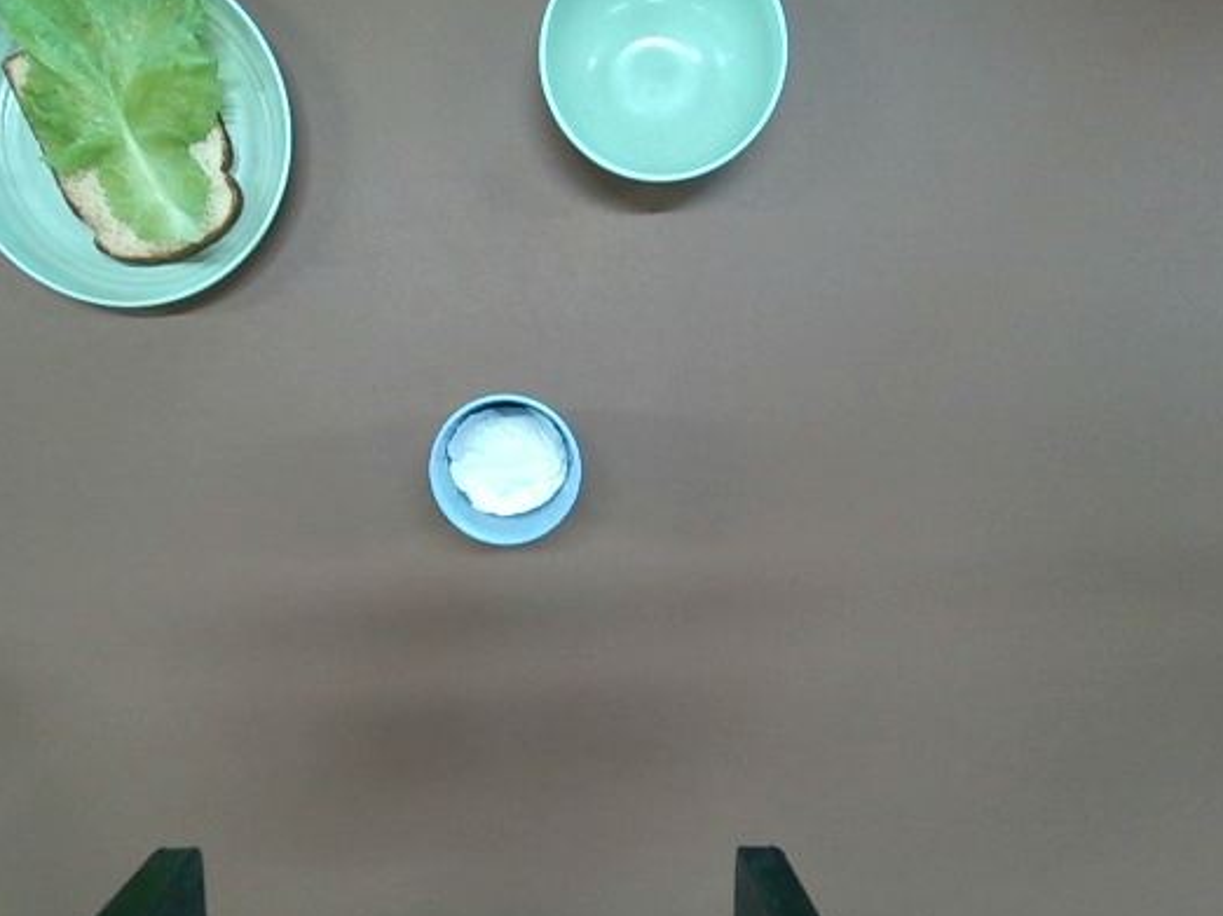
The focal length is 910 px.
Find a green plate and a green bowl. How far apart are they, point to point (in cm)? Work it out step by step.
Green plate: pixel (10, 188), depth ≈ 53.2 cm
Green bowl: pixel (659, 45), depth ≈ 52.4 cm
Offset across the image ≈ 39.0 cm
Depth offset = 53.2 − 52.4 = 0.8 cm
Distance = √(offset across the image² + depth offset²) = √(39.0² + 0.8²) = 39.0 cm
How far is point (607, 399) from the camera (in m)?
0.57
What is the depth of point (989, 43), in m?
0.54
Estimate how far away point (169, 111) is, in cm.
51.5
